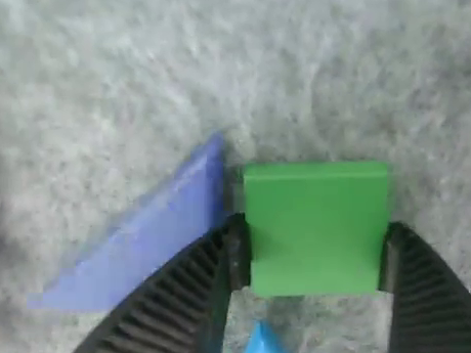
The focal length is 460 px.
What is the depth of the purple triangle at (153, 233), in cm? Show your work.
Real span ~ 5.6 cm
Opposite edges: (69, 309), (224, 172)
Span in the image = sqrt((224 - 69)**2 + (309 - 172)**2) = 207 px
Distance from the camera = focal length * real span / span in the image = 460 * 5.6 / 207 = 12.4 cm
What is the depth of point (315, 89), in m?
0.111
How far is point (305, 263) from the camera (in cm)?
11.6
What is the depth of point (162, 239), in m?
0.117
